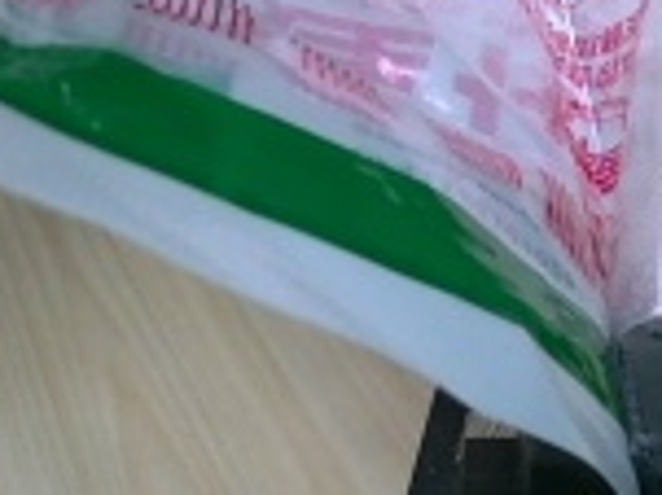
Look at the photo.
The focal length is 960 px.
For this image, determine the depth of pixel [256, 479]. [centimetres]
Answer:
~24.3 cm.
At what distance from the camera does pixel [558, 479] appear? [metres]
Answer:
~0.079 m.
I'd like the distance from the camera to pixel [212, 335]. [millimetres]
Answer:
~278 mm.
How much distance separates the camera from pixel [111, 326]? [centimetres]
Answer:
~28.8 cm.
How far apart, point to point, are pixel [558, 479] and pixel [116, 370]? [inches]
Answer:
~8.3 in.
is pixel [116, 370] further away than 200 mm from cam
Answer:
Yes.
